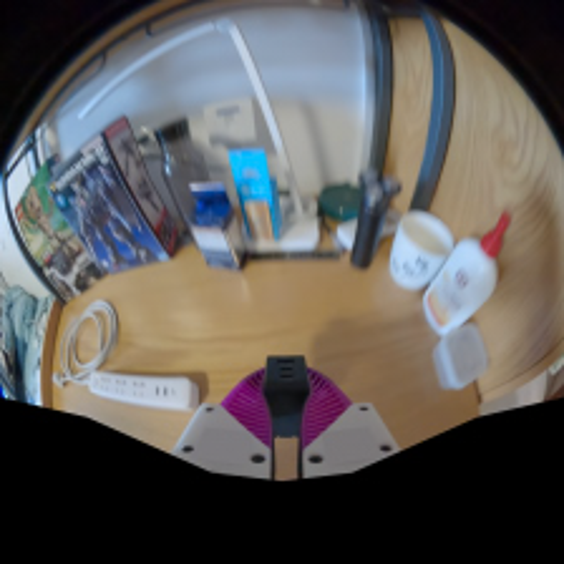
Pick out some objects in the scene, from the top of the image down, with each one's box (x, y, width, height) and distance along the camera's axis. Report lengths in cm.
1. white desk lamp: [78, 18, 242, 234]; 38.3 cm
2. game case: [103, 116, 76, 138]; 33.4 cm
3. clear glass bottle: [154, 118, 55, 114]; 26.5 cm
4. light blue box: [229, 149, 53, 90]; 28.3 cm
5. dark green round container: [320, 184, 40, 40]; 40.4 cm
6. white paper cup: [390, 212, 63, 78]; 27.0 cm
7. white power strip: [88, 370, 111, 40]; 23.2 cm

